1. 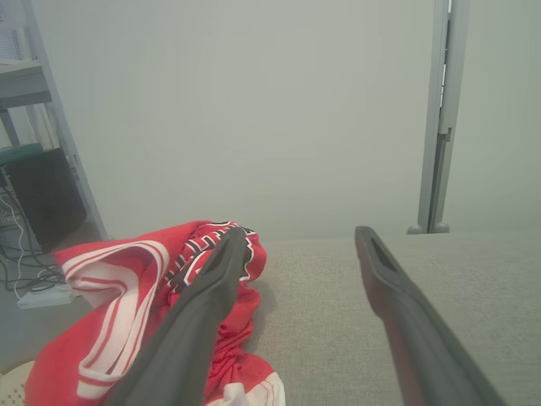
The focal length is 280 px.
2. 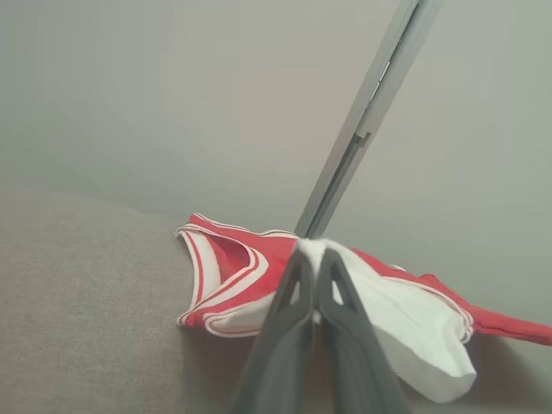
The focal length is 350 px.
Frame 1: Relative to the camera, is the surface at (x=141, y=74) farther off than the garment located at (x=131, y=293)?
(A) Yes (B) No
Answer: (A)
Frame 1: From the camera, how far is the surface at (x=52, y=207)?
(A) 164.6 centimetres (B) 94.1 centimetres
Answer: (A)
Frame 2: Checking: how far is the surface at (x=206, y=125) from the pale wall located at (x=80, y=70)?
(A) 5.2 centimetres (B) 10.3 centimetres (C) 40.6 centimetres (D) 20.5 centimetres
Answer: (D)
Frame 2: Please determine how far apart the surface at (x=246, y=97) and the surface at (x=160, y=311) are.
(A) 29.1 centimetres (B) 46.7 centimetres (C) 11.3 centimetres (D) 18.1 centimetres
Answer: (B)
